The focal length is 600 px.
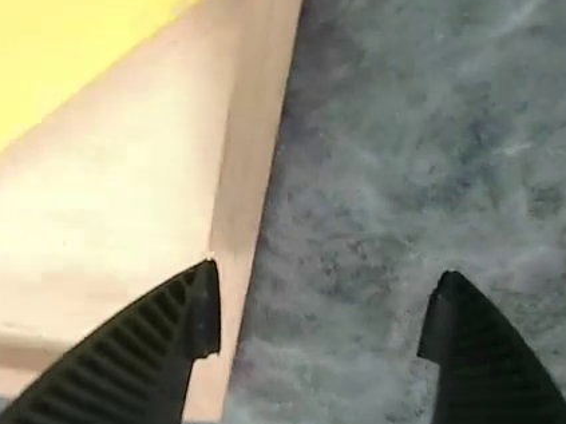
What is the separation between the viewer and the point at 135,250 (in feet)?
0.462

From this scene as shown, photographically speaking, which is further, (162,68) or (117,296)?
(117,296)

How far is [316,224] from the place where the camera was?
0.459 ft

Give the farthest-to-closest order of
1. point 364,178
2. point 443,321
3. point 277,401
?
point 277,401 → point 364,178 → point 443,321

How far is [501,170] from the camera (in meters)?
0.132

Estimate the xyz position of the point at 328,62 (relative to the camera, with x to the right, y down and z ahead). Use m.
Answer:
(0.009, -0.030, 0.122)

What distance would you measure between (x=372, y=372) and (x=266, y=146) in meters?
0.072

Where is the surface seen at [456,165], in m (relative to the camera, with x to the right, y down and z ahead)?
(0.038, -0.010, 0.132)

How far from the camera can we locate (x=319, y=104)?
12.6 cm

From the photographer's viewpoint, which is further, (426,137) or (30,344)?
(30,344)

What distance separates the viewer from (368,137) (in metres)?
0.129

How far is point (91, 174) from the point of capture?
131 millimetres

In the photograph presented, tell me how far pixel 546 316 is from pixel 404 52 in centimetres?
7.6

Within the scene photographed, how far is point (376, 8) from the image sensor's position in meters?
0.116

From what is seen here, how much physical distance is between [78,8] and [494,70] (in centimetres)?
8.1

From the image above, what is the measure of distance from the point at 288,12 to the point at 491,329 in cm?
6.6

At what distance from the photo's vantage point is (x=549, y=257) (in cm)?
14.3

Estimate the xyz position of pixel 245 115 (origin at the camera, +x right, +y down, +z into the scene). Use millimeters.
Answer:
(-7, -19, 119)

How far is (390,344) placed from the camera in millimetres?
156

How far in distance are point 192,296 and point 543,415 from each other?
60 millimetres

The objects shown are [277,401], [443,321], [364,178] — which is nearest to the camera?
[443,321]

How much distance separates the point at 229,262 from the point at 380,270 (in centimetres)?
3.6

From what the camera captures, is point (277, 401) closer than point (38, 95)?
No
